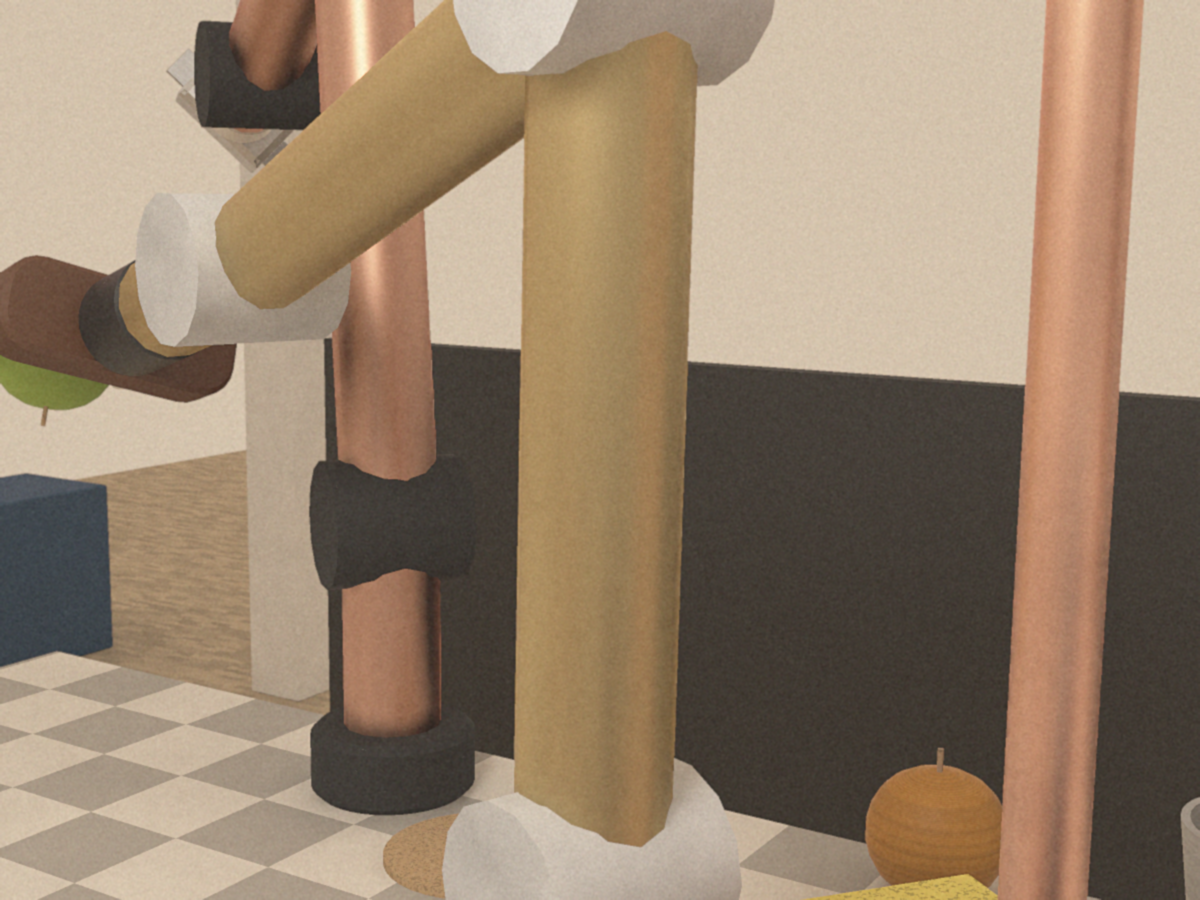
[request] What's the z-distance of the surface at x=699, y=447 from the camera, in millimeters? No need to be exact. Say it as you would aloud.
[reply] One thousand seventy millimetres.
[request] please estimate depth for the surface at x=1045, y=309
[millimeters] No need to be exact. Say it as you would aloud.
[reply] Three hundred eighty-eight millimetres.
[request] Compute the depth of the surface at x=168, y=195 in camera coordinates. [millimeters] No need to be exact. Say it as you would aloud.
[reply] Six hundred nineteen millimetres.
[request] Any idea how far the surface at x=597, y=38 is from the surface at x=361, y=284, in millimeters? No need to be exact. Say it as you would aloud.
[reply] Three hundred sixty-six millimetres.
